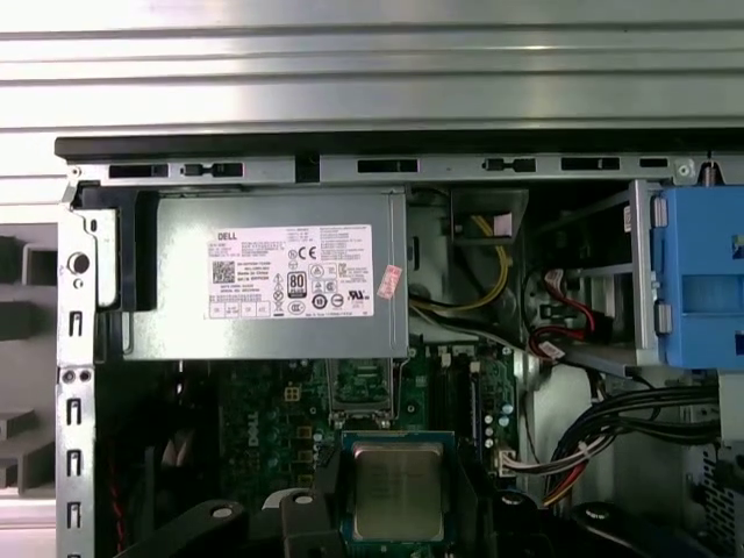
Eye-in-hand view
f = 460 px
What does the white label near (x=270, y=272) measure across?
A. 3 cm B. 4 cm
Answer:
B.
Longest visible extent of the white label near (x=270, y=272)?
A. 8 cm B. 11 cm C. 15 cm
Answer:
A.
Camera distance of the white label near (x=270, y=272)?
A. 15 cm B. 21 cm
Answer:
B.
